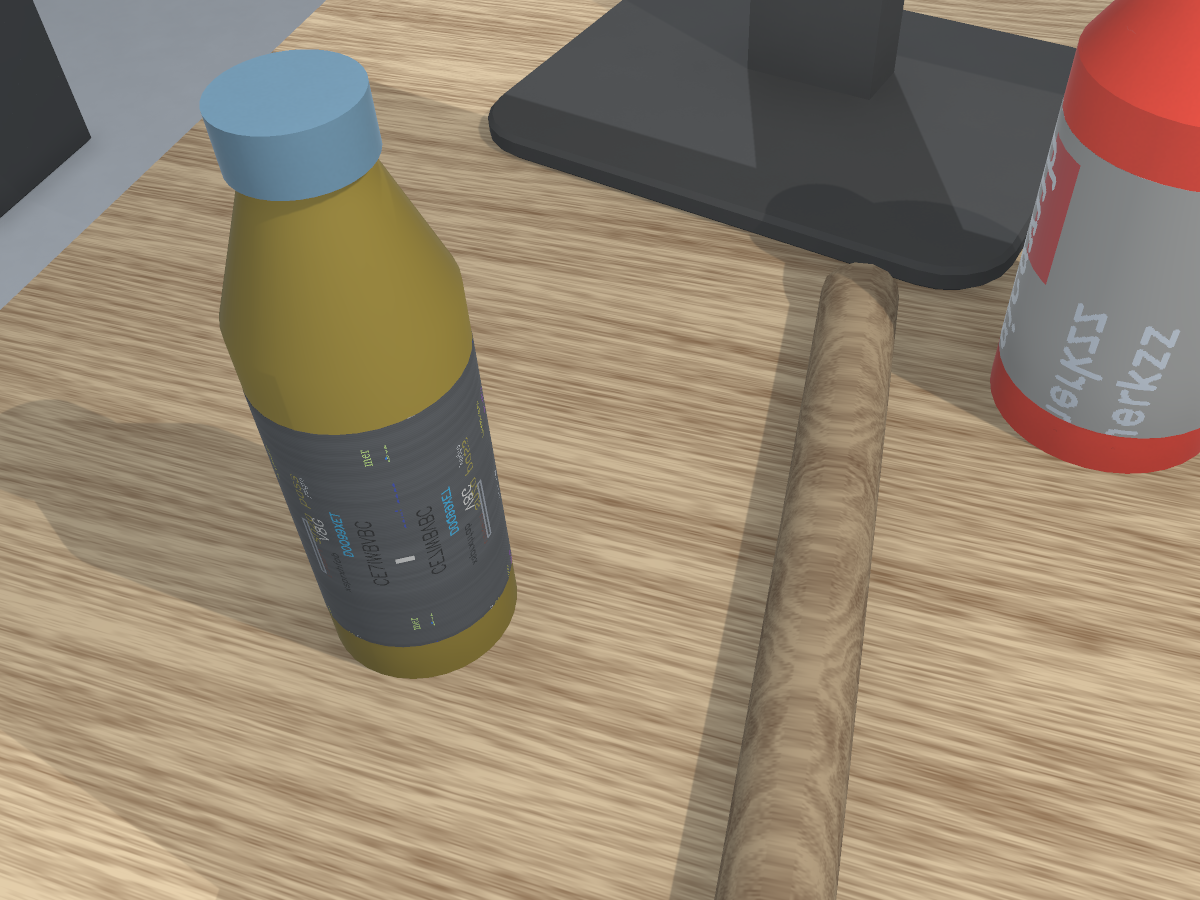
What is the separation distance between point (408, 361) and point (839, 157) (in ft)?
0.86

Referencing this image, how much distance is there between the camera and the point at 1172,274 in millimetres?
284

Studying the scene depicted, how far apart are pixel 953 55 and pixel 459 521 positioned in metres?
0.34

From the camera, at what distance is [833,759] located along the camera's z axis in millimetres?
254

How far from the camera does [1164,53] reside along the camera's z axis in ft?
0.85

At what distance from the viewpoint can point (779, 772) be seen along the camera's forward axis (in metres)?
0.25

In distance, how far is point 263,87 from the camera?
20.6 cm

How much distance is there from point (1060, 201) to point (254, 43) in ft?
6.06

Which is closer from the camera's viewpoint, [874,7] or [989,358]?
[989,358]

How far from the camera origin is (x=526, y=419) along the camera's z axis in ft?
1.19

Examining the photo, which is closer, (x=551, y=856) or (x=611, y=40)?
(x=551, y=856)

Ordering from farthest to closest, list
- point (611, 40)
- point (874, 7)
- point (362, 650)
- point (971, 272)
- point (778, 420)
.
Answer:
point (611, 40) > point (874, 7) > point (971, 272) > point (778, 420) > point (362, 650)

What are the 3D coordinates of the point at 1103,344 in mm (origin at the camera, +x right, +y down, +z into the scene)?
(134, -28, 306)

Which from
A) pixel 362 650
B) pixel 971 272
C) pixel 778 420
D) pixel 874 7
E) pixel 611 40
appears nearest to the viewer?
pixel 362 650

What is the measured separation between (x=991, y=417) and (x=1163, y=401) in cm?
5.2

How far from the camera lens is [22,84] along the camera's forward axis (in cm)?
157.4

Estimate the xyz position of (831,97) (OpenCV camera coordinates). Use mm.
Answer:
(94, -143, 466)

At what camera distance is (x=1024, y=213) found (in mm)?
406

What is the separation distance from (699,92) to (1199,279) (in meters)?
0.24

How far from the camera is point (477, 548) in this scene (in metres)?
0.28

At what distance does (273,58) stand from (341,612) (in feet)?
0.44

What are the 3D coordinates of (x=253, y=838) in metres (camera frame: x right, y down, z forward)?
(-0.082, 0.092, 0.273)

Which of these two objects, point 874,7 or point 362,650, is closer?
point 362,650
